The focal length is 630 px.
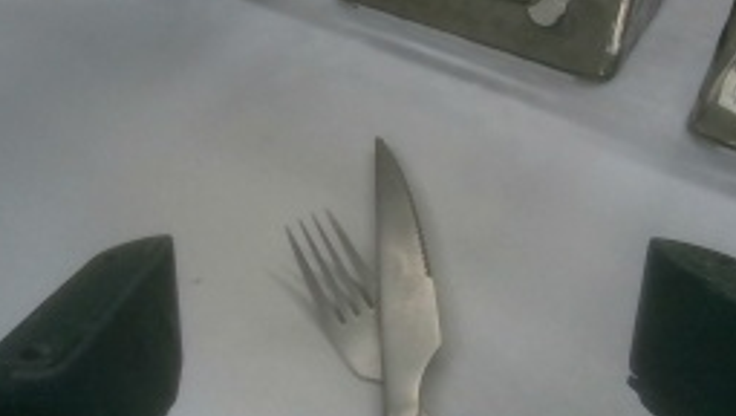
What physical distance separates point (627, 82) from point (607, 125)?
1.08 inches

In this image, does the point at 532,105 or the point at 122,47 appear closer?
the point at 532,105

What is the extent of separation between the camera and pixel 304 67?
1.008ft

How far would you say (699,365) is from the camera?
3.31 inches

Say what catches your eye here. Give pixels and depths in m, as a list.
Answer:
- fork (339, 296): 0.232 m
- knife (402, 301): 0.218 m

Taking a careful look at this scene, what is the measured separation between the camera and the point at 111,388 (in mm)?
72

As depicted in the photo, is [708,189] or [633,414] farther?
[708,189]

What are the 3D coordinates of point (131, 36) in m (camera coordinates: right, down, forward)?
(-0.129, -0.094, 0.341)

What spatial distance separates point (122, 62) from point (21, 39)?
0.075 metres

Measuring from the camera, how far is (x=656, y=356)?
0.093 m

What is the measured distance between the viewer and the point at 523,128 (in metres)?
0.268

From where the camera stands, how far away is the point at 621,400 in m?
0.198

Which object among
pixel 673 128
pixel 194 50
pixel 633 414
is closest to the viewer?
pixel 633 414

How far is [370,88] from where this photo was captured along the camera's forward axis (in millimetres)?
294

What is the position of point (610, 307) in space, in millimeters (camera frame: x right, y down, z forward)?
(83, 34, 216)

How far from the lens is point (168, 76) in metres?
0.317

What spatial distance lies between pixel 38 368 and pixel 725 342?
80 mm
